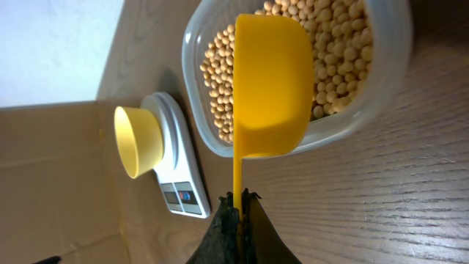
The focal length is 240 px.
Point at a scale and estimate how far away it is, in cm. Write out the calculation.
Position in the image: (176, 169)
Edge pixels: (154, 93), (189, 216)
Size in the image = √((189 − 154)² + (216 − 93)²) = 128 px
Real size ≈ 21.5 cm
Distance from the camera = focal length × real size / size in the image = 240 × 21.5 / 128 = 40.3 cm
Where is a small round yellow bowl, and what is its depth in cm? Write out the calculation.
Position in the image: (139, 136)
Edge pixels: (133, 108), (145, 171)
Size in the image = √((145 − 133)² + (171 − 108)²) = 64 px
Real size ≈ 10.0 cm
Distance from the camera = focal length × real size / size in the image = 240 × 10.0 / 64 = 37.5 cm
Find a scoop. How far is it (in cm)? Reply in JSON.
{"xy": [274, 73], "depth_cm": 9.2}
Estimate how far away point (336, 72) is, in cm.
13.2
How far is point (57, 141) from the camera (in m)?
0.97
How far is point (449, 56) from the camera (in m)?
0.13
